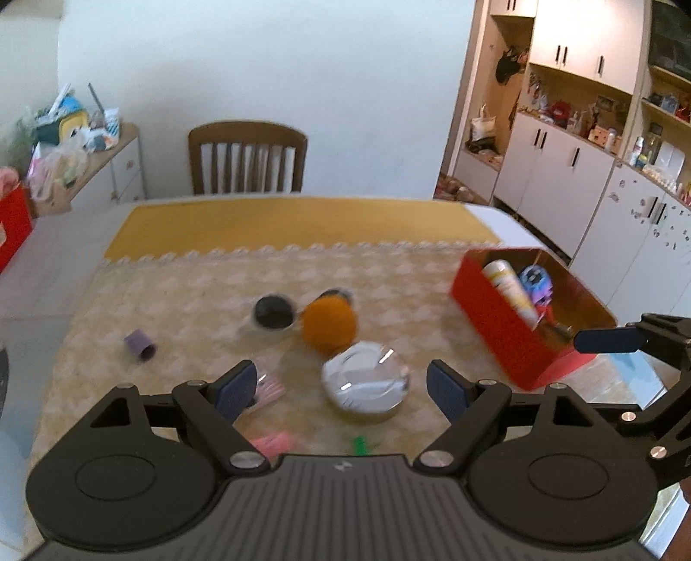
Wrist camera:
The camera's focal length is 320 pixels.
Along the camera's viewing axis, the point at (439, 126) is 1.24m out.
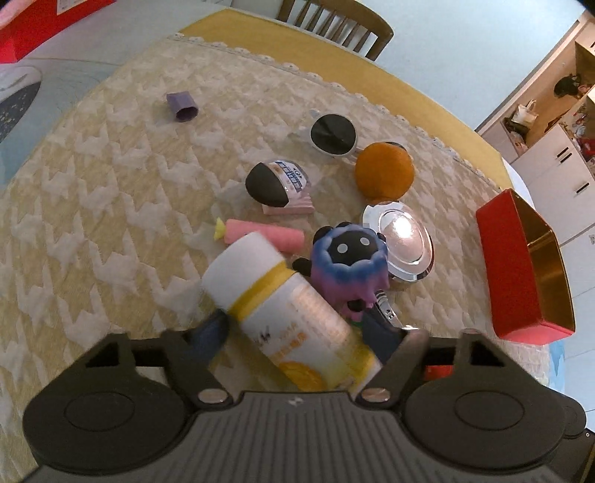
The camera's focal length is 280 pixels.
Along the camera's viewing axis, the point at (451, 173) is 0.34m out.
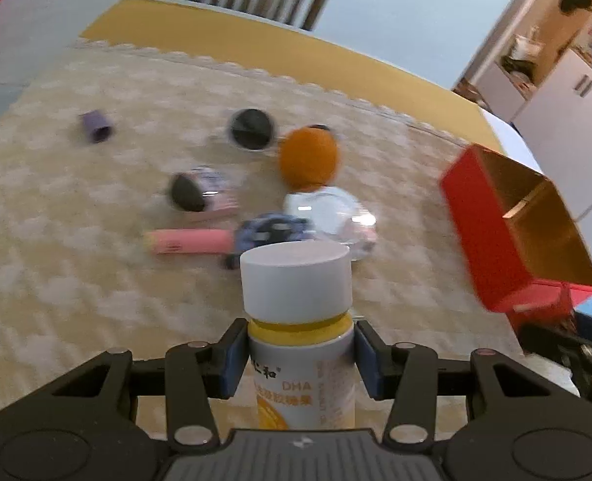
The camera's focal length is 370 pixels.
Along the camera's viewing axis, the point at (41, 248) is 0.21m out.
